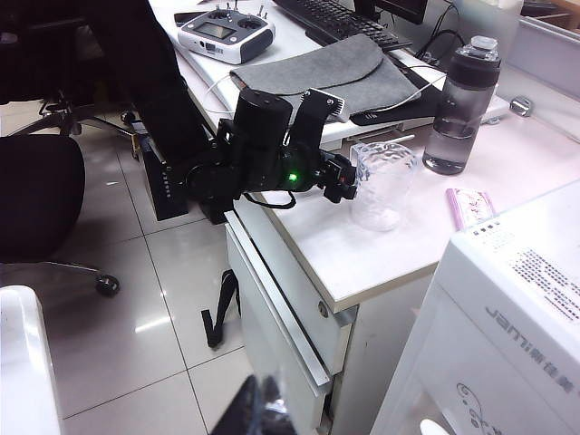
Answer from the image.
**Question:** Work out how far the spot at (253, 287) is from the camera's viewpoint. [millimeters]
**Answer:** about 827 mm

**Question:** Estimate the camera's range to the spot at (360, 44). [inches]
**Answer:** about 32 in

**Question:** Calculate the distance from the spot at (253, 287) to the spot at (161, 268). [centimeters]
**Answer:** about 79 cm

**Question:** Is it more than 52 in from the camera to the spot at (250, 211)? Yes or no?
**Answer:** no

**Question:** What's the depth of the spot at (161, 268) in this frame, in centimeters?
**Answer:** about 150 cm

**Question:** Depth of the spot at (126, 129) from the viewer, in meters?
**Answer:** about 2.13 m

